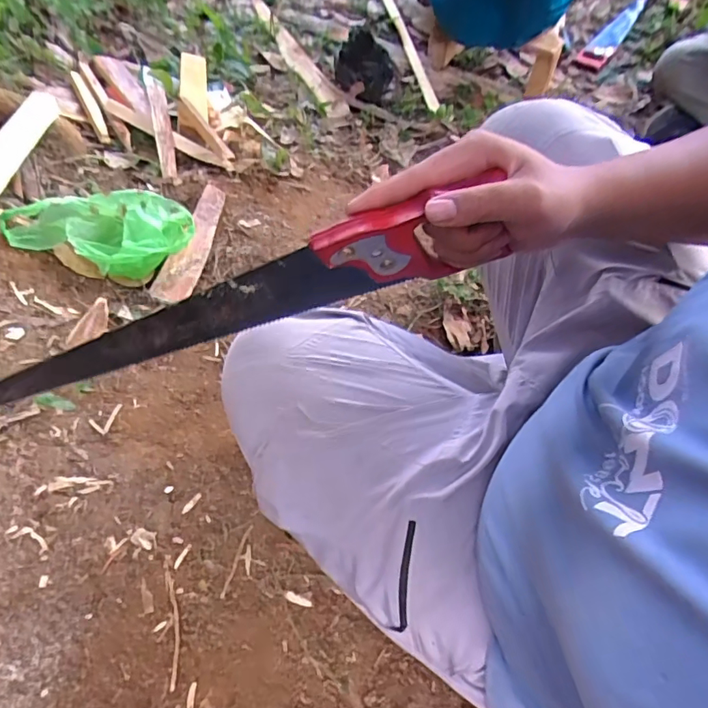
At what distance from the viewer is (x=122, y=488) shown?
53.0 centimetres

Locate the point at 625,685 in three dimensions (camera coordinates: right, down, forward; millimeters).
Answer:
(121, 147, 230)

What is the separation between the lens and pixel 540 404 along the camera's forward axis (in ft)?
1.57

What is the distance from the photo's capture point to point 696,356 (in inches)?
11.35

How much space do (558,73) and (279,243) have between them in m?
1.16

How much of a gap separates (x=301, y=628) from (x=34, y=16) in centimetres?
137.2

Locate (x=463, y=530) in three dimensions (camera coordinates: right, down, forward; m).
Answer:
(0.097, 0.157, 0.458)

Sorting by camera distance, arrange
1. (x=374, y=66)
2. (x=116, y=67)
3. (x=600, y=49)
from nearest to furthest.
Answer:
(x=116, y=67), (x=374, y=66), (x=600, y=49)

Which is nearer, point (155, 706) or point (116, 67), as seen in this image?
point (155, 706)

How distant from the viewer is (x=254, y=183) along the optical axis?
101.7cm

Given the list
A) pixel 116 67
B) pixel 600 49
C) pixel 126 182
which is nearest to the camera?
pixel 126 182

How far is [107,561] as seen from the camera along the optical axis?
48.6cm

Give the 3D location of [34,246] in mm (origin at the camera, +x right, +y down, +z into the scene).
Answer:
(-468, -158, 752)

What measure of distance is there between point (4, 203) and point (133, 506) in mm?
548

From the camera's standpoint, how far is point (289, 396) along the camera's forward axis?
462 mm

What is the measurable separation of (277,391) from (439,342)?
1.407 feet

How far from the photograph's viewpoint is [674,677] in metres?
0.21

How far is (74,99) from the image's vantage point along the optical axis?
1.04m

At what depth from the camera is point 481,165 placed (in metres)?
0.34

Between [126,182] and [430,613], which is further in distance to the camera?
[126,182]

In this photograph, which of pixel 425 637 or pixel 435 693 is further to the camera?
pixel 435 693

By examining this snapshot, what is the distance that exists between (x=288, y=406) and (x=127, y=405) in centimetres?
26.4

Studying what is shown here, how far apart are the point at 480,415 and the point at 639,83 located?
1.54m
